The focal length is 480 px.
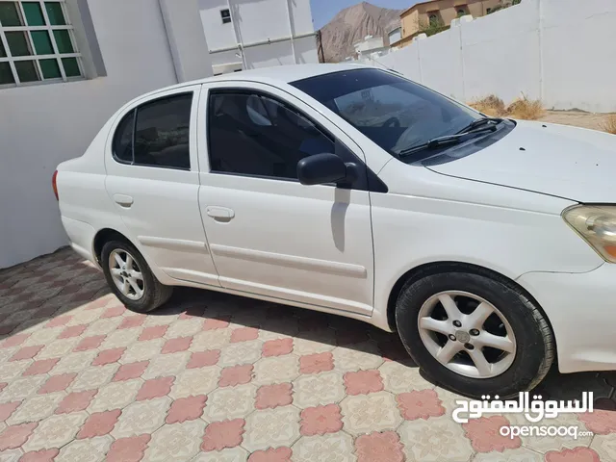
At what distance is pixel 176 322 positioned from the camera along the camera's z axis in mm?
3822

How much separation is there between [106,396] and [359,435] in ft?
5.47

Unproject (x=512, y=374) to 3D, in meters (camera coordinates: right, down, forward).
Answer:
(0.95, 0.67, 2.25)

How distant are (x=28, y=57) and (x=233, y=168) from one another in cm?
457

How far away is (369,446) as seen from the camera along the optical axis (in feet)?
7.45

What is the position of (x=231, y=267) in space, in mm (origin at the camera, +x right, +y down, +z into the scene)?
(-494, 233, 3117)

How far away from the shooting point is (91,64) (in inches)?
256

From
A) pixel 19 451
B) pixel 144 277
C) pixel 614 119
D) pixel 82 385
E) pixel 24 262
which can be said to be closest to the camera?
pixel 19 451

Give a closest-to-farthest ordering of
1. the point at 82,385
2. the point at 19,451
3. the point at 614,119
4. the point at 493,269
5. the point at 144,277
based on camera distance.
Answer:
the point at 493,269, the point at 19,451, the point at 82,385, the point at 144,277, the point at 614,119

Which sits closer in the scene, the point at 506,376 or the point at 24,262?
the point at 506,376

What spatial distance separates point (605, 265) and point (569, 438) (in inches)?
32.1

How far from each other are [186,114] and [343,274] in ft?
5.11

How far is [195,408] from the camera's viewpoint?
9.05ft

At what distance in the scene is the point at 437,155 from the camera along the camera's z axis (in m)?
2.50

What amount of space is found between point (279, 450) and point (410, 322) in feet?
2.94

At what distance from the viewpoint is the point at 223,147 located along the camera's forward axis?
9.93 ft

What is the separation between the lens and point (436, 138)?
8.87ft

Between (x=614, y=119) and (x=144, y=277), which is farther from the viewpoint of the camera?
(x=614, y=119)

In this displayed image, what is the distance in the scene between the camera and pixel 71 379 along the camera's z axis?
3.30 meters

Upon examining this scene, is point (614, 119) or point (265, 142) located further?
point (614, 119)

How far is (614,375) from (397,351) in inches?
44.1

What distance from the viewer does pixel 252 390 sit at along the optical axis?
2.82m

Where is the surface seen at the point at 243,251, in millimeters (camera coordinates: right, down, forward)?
(-401, 128, 2982)
